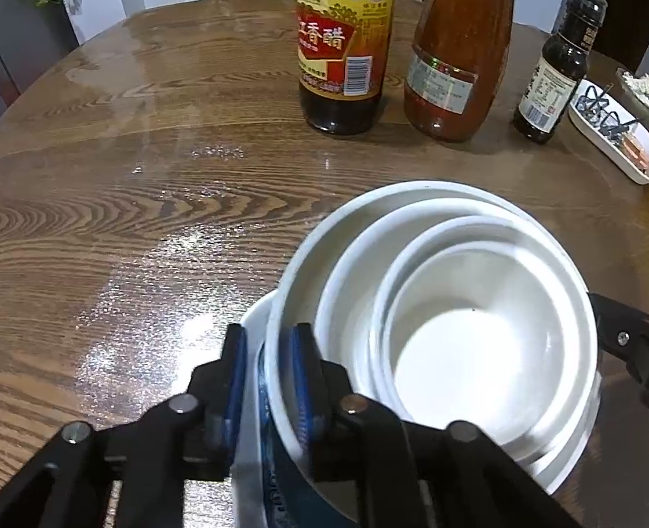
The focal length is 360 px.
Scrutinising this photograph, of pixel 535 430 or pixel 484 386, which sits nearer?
pixel 535 430

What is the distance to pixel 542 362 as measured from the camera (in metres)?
0.122

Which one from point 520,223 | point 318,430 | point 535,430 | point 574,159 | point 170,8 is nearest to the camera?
point 318,430

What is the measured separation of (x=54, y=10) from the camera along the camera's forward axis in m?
0.716

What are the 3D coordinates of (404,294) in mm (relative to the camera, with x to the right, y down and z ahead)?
(29, 11, 125)

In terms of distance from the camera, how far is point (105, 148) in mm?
245

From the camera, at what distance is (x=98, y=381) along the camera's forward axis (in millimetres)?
161

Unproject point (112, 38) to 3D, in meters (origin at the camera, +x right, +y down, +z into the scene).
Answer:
(-0.285, -0.315, 0.355)

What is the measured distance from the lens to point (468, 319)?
0.142 meters

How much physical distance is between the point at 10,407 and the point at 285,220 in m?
0.219

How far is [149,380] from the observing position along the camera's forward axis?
6.54 inches

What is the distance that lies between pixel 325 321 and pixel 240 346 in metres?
0.028

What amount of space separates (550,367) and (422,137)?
207 mm

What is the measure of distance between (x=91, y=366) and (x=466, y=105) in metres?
0.300

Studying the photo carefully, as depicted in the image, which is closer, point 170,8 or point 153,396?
point 153,396

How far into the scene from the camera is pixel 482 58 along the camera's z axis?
0.196 metres

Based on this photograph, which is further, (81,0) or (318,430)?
(81,0)

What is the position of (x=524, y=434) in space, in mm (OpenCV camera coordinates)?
(75, 62, 105)

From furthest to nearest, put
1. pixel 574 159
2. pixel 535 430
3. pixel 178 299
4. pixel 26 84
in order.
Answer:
1. pixel 26 84
2. pixel 574 159
3. pixel 178 299
4. pixel 535 430

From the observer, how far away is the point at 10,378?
0.150 metres

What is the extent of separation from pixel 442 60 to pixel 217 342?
0.748 feet

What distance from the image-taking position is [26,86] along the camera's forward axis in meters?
0.727

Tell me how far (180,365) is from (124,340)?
0.038 metres
